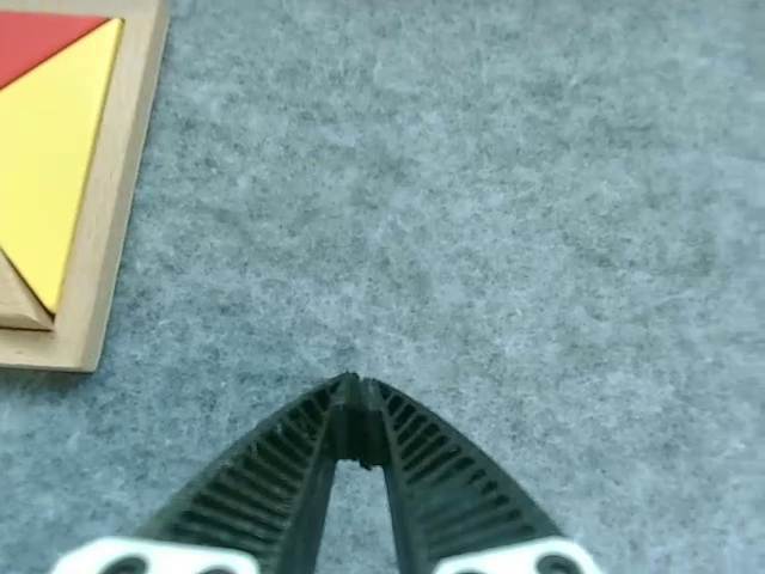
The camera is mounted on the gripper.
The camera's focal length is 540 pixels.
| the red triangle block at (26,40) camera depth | 16.4 cm |
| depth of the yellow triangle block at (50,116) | 15.6 cm |
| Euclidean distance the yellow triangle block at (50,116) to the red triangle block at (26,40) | 3.0 cm |
